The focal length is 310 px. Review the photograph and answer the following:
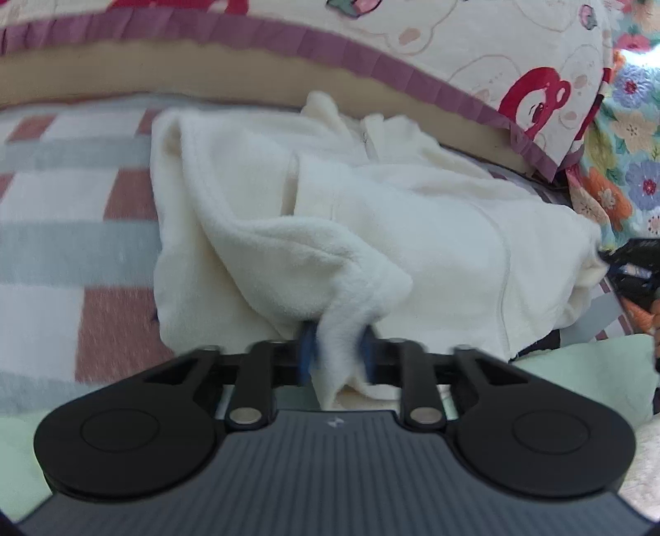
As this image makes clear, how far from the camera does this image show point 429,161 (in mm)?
429

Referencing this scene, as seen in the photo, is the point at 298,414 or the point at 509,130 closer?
the point at 298,414

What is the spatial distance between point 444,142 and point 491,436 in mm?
590

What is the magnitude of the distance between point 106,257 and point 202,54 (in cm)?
27.7

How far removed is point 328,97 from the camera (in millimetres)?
392

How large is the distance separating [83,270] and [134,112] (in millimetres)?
252

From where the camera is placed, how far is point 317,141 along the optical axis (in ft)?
1.20

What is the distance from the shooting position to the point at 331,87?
1.313ft

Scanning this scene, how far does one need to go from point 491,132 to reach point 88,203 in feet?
2.23

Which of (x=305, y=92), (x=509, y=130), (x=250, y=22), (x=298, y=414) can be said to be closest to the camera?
(x=298, y=414)

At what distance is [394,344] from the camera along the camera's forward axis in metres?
0.10

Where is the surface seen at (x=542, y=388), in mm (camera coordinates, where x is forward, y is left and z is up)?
(62, -54, -33)

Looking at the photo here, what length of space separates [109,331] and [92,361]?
2.6 cm

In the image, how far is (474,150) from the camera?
0.58m

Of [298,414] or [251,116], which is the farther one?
[251,116]

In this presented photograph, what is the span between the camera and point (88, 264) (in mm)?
184

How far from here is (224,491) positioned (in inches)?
1.56

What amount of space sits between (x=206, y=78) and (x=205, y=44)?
1.95 inches

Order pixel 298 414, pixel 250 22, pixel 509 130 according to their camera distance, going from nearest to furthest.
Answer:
1. pixel 298 414
2. pixel 250 22
3. pixel 509 130

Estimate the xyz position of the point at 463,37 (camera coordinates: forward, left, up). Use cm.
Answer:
(36.4, -20.5, 36.0)

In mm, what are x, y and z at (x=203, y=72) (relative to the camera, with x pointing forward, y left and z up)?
(317, 171, 245)

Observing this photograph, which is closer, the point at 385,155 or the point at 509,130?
the point at 385,155

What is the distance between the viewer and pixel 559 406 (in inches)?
2.14
